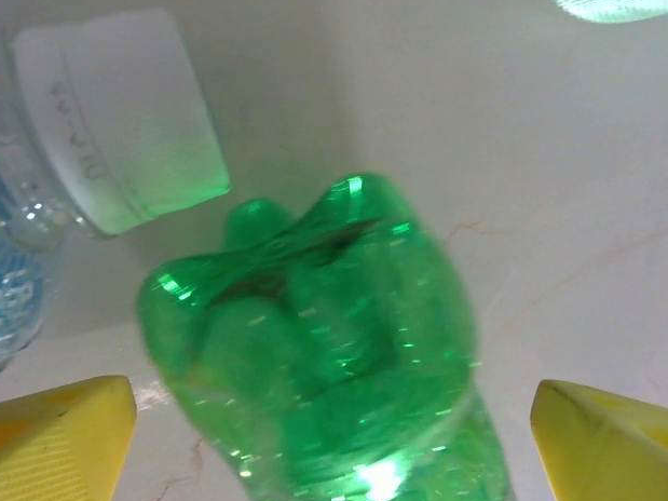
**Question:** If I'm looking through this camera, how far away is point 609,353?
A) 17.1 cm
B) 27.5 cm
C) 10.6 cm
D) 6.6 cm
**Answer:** A

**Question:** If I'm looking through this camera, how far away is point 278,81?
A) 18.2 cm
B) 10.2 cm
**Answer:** B

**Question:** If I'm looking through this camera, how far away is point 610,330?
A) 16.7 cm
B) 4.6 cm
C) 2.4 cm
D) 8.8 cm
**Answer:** A

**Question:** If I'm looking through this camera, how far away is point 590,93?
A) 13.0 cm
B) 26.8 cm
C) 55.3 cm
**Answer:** A

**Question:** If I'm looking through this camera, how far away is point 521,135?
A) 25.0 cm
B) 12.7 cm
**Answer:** B

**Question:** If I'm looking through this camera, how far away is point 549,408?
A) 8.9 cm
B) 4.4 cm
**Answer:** A

